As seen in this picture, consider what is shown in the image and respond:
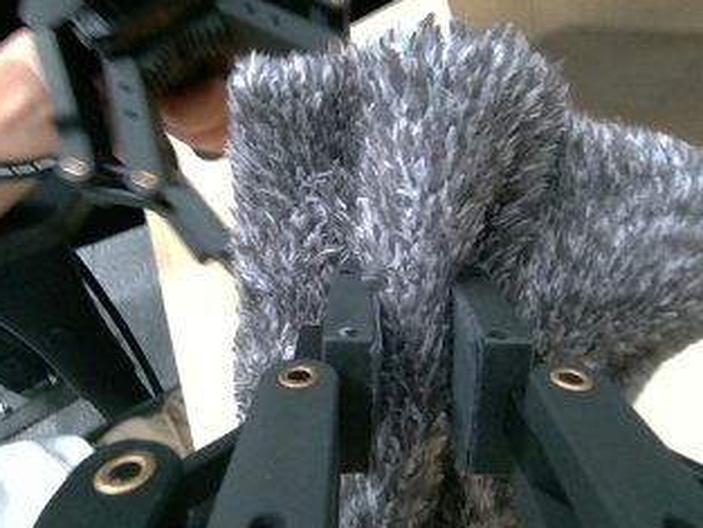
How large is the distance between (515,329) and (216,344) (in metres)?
0.238

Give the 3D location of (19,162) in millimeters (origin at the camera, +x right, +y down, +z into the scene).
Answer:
(-199, -61, 292)

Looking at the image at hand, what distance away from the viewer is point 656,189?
0.084 m

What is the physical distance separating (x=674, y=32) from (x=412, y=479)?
254 mm

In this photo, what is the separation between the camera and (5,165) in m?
0.290

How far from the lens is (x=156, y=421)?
14.66 inches

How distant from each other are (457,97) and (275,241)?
0.130 ft

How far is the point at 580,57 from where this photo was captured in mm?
279

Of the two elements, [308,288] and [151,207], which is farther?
[151,207]

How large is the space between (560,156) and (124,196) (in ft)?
0.433

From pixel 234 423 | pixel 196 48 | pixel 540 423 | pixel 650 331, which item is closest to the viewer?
pixel 540 423

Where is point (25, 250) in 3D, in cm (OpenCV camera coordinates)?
(-23.2, -1.0, 34.8)

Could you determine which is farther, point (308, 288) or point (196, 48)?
point (196, 48)

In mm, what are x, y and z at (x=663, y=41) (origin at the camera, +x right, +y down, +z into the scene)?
(155, -110, 238)

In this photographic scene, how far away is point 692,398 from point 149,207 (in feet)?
0.691

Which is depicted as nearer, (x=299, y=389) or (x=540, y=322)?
(x=299, y=389)

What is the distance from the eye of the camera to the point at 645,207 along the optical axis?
8.4 cm

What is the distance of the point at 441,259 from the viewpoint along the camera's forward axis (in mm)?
80

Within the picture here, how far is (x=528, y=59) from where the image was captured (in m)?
0.078

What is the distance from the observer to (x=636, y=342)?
0.087 m

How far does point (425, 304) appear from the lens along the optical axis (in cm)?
8.1

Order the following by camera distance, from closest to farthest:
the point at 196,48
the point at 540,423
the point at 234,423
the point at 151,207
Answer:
the point at 540,423 < the point at 151,207 < the point at 196,48 < the point at 234,423
